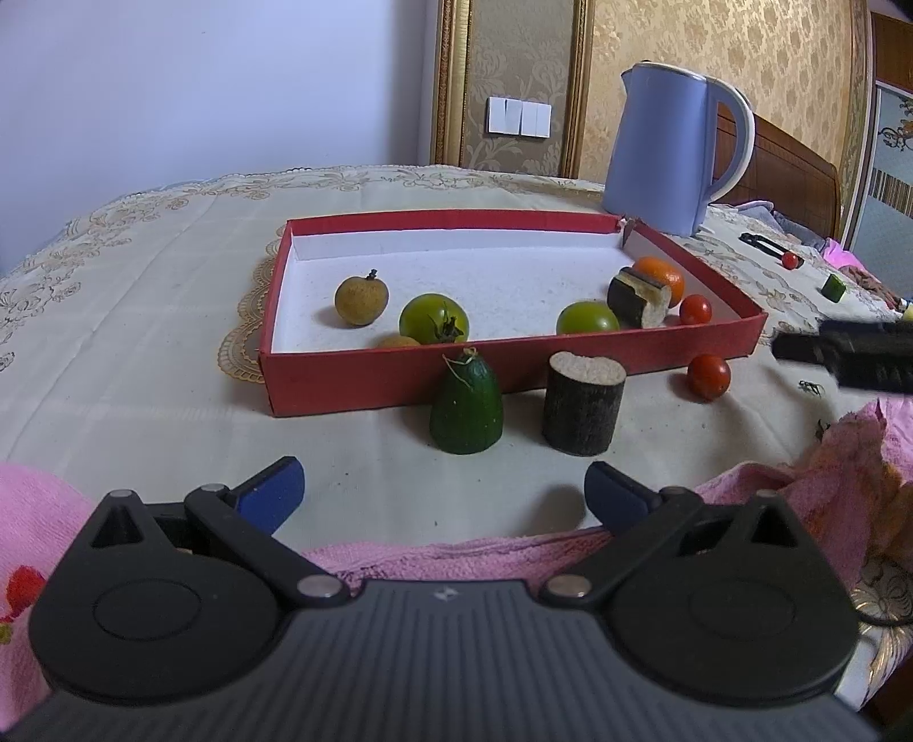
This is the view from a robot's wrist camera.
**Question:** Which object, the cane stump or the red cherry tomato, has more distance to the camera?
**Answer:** the red cherry tomato

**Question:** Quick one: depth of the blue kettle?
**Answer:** 17.0 inches

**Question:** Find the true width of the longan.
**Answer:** 1.2 inches

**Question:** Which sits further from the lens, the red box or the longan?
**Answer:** the longan

